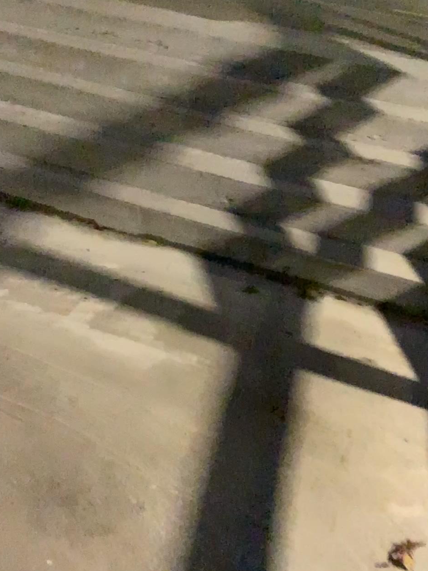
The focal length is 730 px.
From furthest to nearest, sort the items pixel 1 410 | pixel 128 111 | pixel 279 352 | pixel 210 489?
1. pixel 128 111
2. pixel 279 352
3. pixel 1 410
4. pixel 210 489

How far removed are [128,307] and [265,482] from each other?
1124 mm

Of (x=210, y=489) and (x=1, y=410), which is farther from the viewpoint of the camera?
(x=1, y=410)

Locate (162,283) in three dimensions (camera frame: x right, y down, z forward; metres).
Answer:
(-0.23, -0.01, 3.24)

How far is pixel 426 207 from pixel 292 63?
1.27 metres

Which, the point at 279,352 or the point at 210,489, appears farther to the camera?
the point at 279,352

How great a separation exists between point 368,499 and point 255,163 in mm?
2120

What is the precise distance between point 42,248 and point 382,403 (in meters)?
1.75

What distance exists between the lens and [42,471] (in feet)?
6.74

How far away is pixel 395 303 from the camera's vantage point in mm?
3196

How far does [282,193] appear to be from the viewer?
12.0 feet

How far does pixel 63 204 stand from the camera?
379cm

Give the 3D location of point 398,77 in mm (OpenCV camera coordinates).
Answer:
(1032, -1159, 4040)

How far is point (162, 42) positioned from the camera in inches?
179

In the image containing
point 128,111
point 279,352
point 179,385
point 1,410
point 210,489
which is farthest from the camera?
point 128,111

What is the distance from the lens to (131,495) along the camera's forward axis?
2017 millimetres

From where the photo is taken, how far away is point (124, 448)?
86.6 inches

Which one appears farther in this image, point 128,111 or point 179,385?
point 128,111

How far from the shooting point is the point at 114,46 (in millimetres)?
4469

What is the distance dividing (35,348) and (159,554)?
41.7 inches

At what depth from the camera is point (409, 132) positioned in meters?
3.78

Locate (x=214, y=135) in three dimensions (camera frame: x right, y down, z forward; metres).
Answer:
(0.00, -0.80, 3.94)

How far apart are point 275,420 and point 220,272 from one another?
3.68 feet
